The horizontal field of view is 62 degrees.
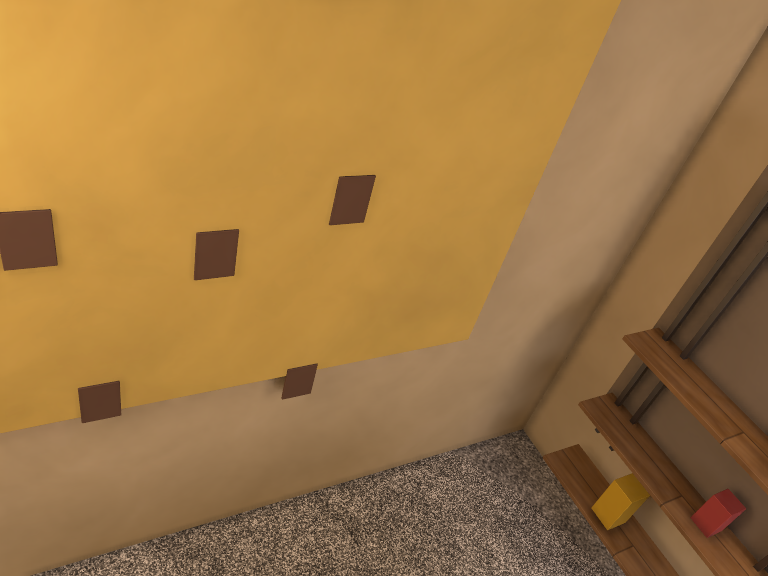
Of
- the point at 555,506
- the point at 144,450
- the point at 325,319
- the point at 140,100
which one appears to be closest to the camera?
the point at 140,100

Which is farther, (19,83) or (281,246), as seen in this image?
(281,246)

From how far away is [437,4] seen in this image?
3.937 feet

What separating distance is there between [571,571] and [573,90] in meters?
1.813

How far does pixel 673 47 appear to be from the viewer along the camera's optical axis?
1642 mm

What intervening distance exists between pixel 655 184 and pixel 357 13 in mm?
1288

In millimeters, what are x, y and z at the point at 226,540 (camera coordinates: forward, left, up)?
(2198, 545, -874)

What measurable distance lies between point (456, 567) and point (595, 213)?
1.357 meters

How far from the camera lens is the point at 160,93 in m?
1.084

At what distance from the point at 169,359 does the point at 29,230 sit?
48.6 centimetres

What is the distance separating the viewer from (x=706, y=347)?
192.5 cm

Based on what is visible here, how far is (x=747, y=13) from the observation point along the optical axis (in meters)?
1.679

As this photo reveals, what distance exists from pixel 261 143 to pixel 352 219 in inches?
12.34

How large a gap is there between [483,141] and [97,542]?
170.2 cm

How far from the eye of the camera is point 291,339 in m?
1.672

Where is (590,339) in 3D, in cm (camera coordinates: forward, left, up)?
(246.9, -80.3, -20.0)

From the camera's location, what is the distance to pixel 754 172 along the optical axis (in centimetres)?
183.1

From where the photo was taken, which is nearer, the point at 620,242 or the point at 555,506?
the point at 620,242

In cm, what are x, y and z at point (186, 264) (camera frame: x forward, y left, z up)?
(135.4, 42.1, 5.0)

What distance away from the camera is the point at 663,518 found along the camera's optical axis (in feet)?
7.448

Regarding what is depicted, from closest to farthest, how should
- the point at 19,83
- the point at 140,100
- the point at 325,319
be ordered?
1. the point at 19,83
2. the point at 140,100
3. the point at 325,319

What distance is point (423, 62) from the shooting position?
1.273 m

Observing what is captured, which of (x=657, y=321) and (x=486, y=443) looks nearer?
(x=657, y=321)
